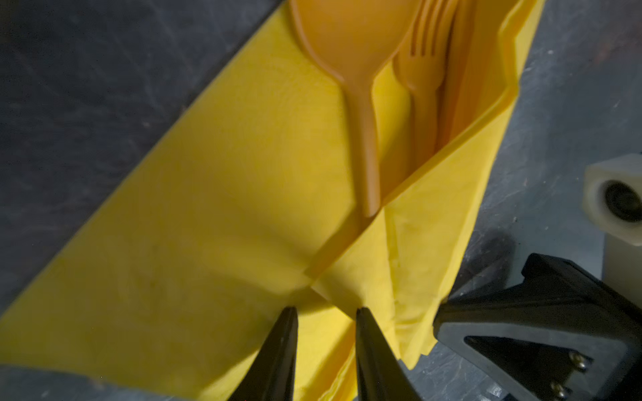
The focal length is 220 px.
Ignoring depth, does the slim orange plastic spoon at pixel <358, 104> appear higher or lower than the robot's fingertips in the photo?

higher

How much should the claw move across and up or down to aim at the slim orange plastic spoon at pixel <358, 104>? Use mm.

12mm to the right / 79mm up

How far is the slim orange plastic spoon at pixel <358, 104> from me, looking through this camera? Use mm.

75mm

